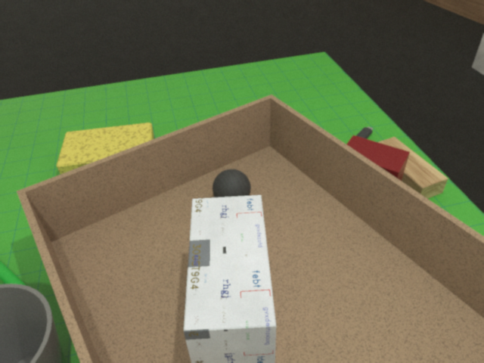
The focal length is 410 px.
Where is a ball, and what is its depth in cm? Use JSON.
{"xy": [231, 184], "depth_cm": 43.8}
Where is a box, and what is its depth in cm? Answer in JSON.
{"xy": [229, 283], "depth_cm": 30.1}
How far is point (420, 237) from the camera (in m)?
0.381
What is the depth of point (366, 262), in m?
0.403
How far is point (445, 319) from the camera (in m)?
0.355
